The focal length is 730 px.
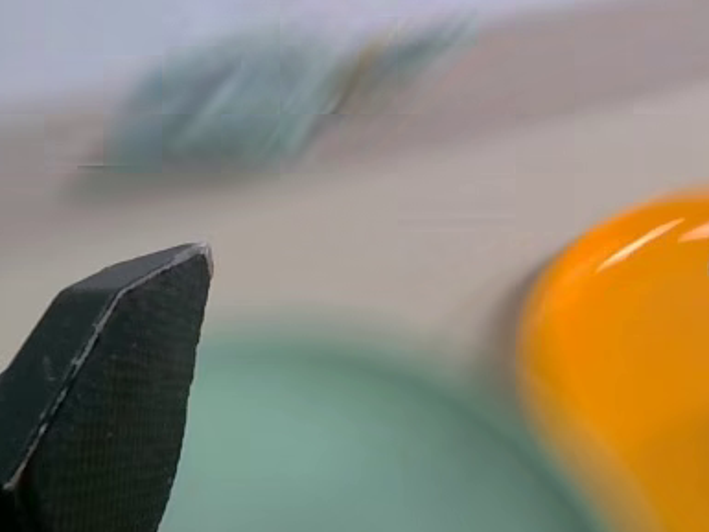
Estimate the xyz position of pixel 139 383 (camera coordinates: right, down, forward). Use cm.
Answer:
(-2.3, 1.2, 7.9)

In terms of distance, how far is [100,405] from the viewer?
0.232ft

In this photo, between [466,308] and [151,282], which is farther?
[466,308]

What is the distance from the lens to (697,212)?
279 millimetres

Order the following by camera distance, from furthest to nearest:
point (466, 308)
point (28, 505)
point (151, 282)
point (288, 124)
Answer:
point (288, 124)
point (466, 308)
point (151, 282)
point (28, 505)

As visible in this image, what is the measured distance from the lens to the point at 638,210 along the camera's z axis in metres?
0.281

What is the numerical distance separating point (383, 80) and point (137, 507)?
444 mm

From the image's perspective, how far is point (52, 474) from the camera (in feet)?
0.209

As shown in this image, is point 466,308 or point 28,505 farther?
point 466,308

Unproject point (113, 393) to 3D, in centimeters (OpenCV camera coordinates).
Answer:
(-2.3, 1.2, 7.3)

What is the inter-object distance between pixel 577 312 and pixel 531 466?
74 mm

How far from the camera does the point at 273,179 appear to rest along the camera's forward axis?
1.281ft

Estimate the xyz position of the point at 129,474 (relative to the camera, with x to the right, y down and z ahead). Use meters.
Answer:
(-0.023, 0.021, 0.077)

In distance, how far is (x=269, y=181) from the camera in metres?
0.389

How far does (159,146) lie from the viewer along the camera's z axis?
0.434 meters

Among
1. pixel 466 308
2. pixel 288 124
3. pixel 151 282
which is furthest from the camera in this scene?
pixel 288 124

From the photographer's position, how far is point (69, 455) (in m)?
0.066

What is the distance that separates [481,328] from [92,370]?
209 mm

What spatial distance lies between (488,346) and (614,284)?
2.08 inches

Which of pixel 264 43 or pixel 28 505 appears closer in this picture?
pixel 28 505

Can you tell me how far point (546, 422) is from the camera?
0.206 metres

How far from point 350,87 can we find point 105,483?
439mm
